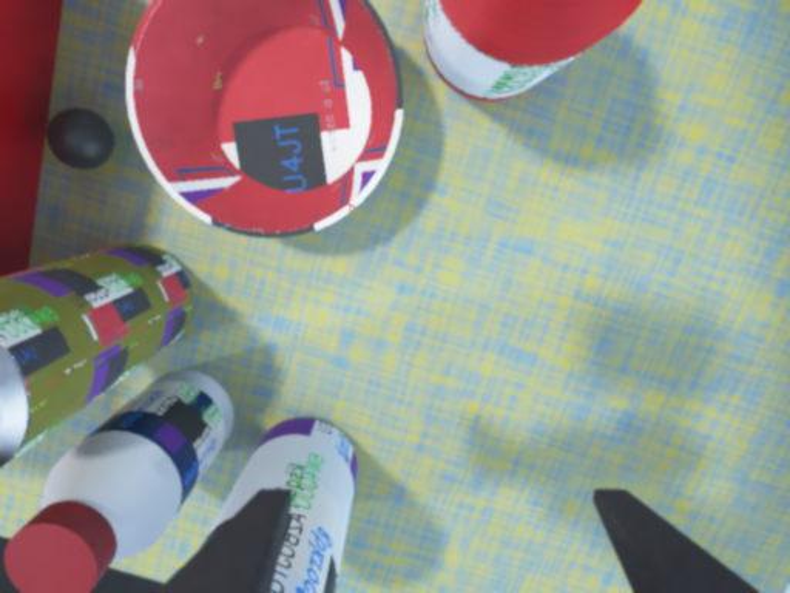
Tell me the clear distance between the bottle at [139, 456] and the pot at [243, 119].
85 mm.
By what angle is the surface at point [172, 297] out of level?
90°.
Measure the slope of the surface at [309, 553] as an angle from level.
90°.
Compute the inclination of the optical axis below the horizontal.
77°.
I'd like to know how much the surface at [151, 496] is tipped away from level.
65°.
